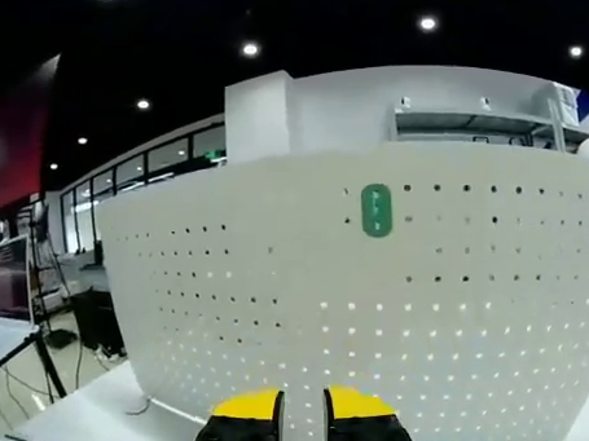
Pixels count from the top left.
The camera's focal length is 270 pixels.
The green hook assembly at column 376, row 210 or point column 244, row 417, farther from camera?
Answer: The green hook assembly at column 376, row 210.
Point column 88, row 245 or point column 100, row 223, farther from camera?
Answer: Point column 88, row 245.
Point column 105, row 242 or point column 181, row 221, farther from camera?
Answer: Point column 105, row 242.
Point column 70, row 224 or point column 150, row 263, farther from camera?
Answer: Point column 70, row 224.
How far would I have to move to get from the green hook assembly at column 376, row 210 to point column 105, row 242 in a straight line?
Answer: 40.7 cm.
